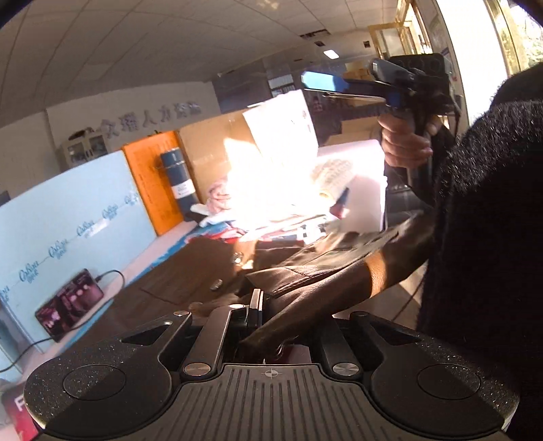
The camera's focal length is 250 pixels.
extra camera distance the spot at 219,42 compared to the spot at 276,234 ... 274 centimetres
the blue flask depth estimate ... 67 centimetres
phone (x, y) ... 68,305
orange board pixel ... 153,183
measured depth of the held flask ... Not found
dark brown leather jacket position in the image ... 217,267
